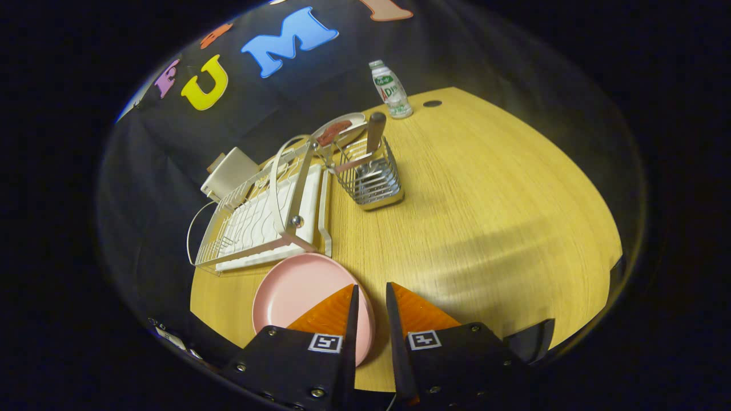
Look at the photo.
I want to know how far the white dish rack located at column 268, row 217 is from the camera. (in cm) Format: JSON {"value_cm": 37.1}
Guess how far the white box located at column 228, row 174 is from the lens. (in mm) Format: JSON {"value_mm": 476}
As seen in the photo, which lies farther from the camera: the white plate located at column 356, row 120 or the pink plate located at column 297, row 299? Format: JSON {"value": "white plate"}
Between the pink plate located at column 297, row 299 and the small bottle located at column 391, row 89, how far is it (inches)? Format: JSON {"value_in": 19.3}
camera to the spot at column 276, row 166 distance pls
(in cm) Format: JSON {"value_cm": 19.7}
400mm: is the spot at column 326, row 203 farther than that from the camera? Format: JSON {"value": false}
